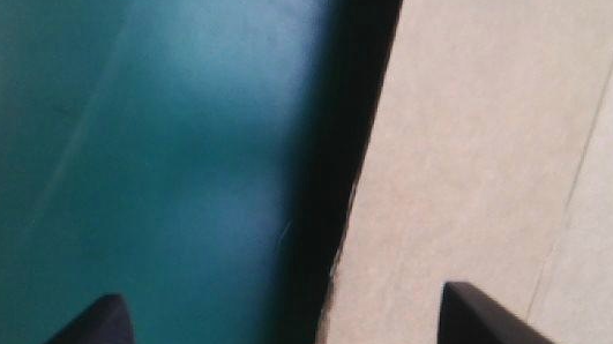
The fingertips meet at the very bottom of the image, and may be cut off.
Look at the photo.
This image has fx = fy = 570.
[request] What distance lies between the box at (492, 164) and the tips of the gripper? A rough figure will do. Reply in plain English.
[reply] From the fingertips, the distance to the box at (492, 164) comes to 11 cm.
